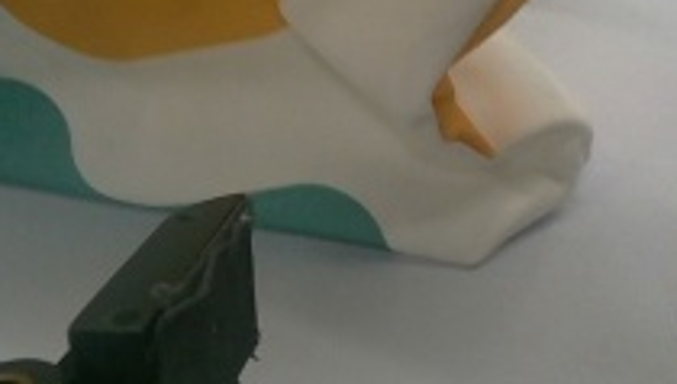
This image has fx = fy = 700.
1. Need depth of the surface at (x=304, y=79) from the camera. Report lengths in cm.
From the viewpoint of this photo, the surface at (x=304, y=79) is 20.7 cm away.
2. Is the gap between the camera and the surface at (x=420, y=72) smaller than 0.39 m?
Yes.
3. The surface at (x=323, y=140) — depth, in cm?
Relative to the camera, the surface at (x=323, y=140) sits at a depth of 20.6 cm.
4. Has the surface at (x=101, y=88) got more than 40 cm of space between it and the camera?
No.
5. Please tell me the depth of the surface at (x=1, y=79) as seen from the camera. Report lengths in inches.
The range from the camera to the surface at (x=1, y=79) is 9.0 in.
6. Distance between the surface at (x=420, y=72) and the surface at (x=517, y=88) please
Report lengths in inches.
The straight-line distance between the surface at (x=420, y=72) and the surface at (x=517, y=88) is 1.8 in.
